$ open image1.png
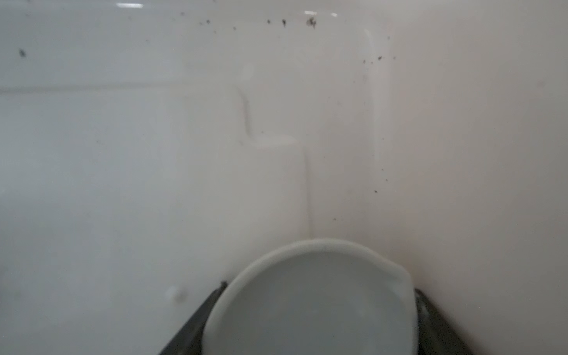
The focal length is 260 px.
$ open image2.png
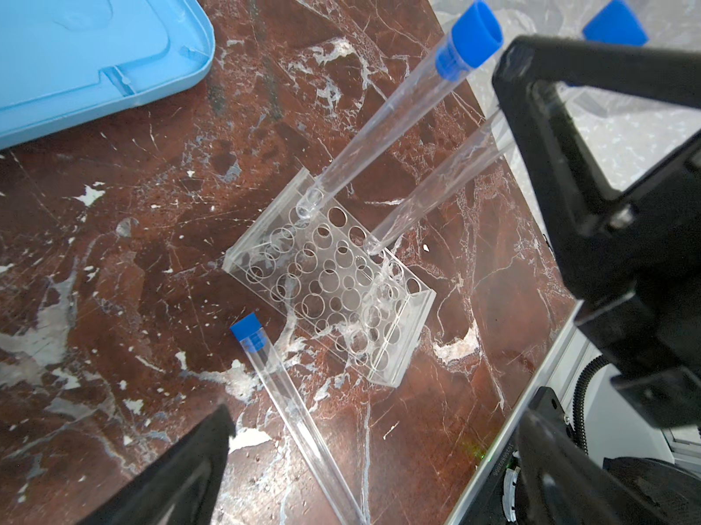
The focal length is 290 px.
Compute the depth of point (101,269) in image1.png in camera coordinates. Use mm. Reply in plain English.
About 94 millimetres.

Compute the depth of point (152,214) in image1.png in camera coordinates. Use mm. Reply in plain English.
It's about 92 millimetres away.

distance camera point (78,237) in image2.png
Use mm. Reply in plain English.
I'd say 170 millimetres.

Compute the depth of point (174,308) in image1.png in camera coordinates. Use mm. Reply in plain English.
Maybe 99 millimetres.

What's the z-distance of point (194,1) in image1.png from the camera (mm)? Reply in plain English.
81 millimetres or so.

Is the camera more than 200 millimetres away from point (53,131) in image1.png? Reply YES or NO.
NO.

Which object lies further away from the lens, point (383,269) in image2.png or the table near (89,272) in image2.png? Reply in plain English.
Point (383,269) in image2.png, I'd say.

